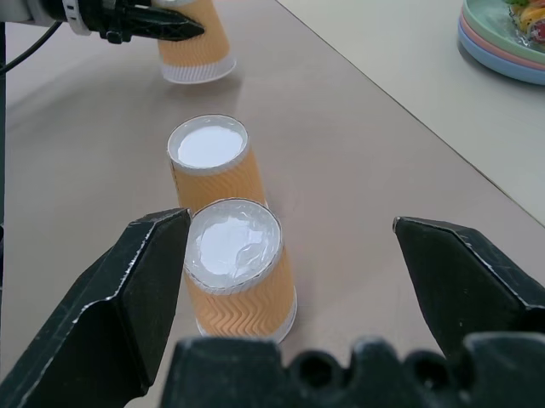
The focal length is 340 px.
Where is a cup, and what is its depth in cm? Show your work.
Position in the image: (213, 159)
Edge pixels: (172, 172), (253, 155)
Size in pixels = √((253 - 172)² + (172 - 155)²) = 83 px
Actual size ≈ 5.2 cm
Depth = focal length × actual size / size in pixels = 340 × 5.2 / 83 = 21.3 cm
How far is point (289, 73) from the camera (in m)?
0.41
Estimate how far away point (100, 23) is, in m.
0.31
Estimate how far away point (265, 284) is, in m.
0.16
